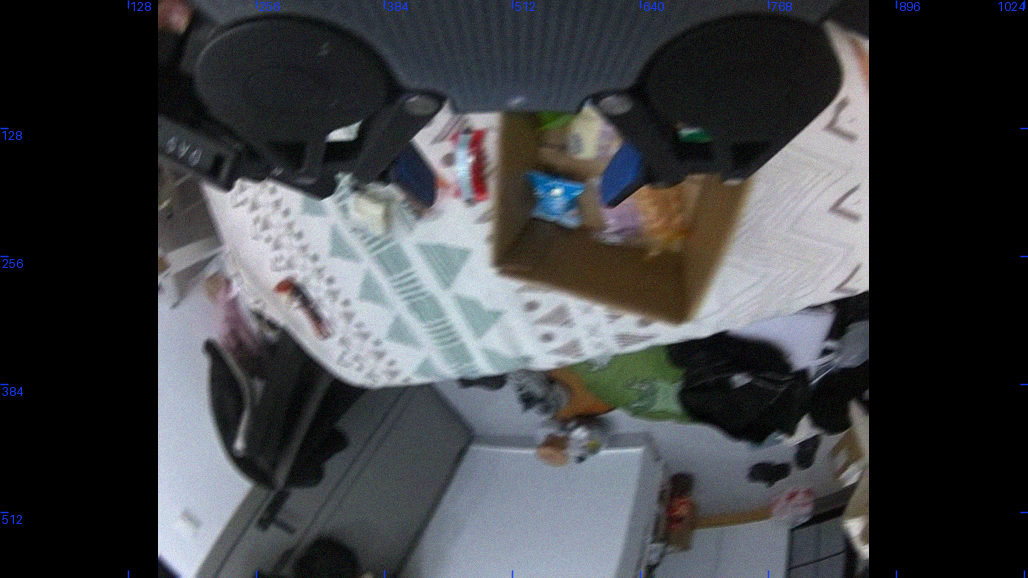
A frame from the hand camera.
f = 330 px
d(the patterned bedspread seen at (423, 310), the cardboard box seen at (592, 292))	27.1 cm.
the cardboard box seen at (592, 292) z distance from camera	22.5 cm.
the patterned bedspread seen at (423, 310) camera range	42.8 cm.
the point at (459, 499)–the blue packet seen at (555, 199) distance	147.4 cm.
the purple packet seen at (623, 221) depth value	24.8 cm.
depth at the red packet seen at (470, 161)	28.1 cm.
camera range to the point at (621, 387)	100.2 cm.
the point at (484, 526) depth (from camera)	107.1 cm.
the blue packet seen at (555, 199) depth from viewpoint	25.5 cm.
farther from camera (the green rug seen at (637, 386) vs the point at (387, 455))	The point at (387, 455).
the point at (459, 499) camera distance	124.5 cm.
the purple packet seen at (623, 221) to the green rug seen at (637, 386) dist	88.2 cm.
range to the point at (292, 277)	51.2 cm.
